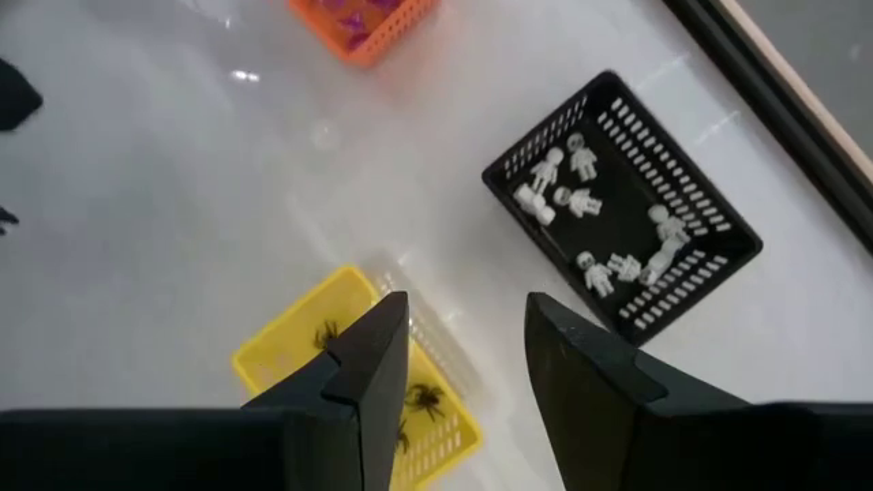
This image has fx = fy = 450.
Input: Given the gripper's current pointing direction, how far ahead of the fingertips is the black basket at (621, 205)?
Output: 23.1 centimeters
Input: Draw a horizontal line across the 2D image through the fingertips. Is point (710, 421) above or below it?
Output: below
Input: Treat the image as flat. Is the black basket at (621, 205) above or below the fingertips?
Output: above
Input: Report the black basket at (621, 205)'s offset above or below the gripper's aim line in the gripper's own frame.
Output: down 3.5 centimeters
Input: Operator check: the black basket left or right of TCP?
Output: right
